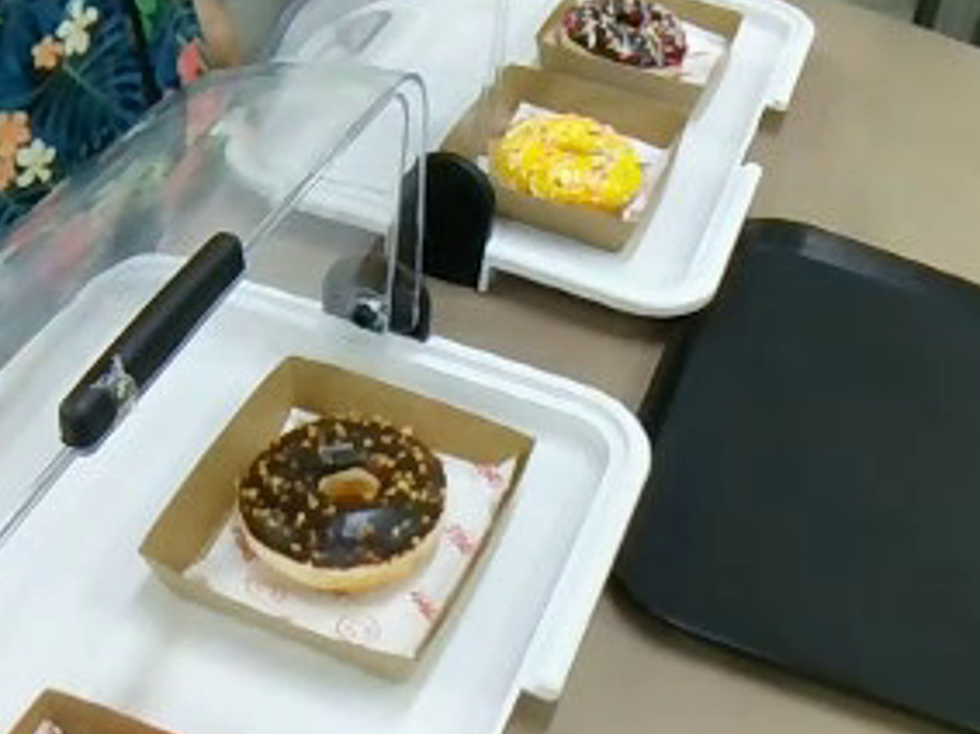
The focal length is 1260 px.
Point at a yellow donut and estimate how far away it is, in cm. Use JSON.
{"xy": [552, 157], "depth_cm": 74.3}
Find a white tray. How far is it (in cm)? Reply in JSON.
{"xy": [67, 611], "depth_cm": 53.0}
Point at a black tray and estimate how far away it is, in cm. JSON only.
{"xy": [877, 503], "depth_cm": 61.9}
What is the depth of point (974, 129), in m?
0.894
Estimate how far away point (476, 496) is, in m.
0.580
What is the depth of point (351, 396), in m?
0.606
